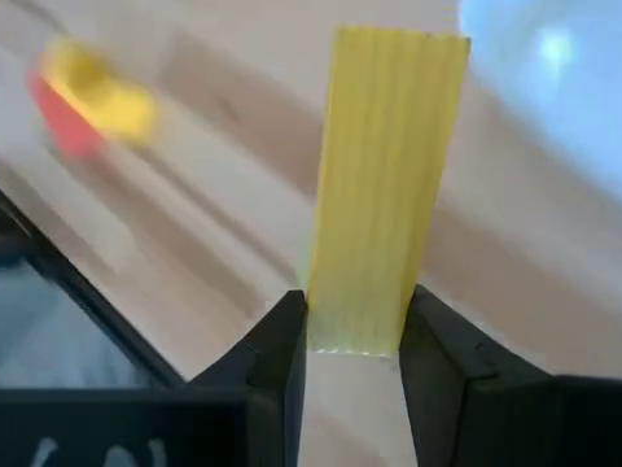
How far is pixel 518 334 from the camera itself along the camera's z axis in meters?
0.19

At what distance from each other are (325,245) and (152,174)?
212 millimetres

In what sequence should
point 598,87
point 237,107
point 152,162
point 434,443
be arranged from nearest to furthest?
point 434,443 → point 598,87 → point 237,107 → point 152,162

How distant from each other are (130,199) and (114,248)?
37 millimetres

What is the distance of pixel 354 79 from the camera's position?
7.5 centimetres

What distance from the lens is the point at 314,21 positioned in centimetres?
21.8

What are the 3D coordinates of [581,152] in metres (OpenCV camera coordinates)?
(0.111, -0.033, 0.174)

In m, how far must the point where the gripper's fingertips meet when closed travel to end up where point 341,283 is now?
0.02

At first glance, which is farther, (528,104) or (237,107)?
(237,107)

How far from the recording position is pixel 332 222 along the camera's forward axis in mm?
85

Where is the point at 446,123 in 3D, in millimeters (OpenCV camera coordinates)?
(25, -20, 77)

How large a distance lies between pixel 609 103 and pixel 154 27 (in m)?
0.25

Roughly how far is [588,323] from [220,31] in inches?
9.35

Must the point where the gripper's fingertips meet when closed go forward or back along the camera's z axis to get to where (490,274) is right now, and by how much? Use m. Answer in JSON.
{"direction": "forward", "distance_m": 0.081}

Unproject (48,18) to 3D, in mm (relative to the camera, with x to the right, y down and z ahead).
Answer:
(-191, -156, 299)

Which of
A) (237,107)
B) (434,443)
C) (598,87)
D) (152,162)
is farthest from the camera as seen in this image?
(152,162)

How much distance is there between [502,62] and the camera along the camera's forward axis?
0.604ft

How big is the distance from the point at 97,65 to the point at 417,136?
0.26 meters

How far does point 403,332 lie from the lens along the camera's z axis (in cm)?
9.2

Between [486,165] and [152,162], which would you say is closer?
[486,165]

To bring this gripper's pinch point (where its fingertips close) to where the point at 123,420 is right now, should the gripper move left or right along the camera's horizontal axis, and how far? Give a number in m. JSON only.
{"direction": "left", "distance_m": 0.024}

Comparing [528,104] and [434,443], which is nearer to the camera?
[434,443]

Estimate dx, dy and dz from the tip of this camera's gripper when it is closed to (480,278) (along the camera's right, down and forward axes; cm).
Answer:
(6.9, 0.1, 8.3)

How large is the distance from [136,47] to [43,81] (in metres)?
0.07

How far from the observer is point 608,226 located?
171mm

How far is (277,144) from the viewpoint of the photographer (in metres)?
0.23

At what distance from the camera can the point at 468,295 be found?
7.64 inches
